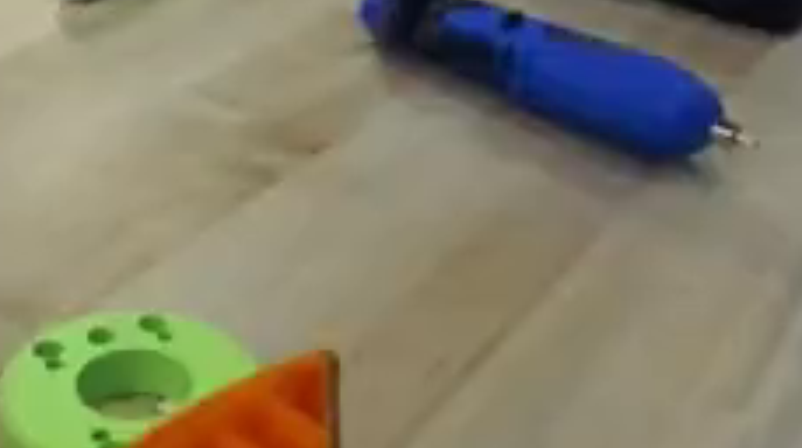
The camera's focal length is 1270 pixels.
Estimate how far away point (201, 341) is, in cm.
44.1
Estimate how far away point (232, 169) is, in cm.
58.5
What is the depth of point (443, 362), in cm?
47.9
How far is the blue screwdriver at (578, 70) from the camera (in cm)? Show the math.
Actual size ≈ 4.6 cm
Opposite edges: (560, 125), (590, 36)
Apparent size = √((590 − 560)² + (125 − 36)²) = 94 px
Depth = focal length × actual size ÷ apparent size = 1270 × 4.6 ÷ 94 = 62.1 cm
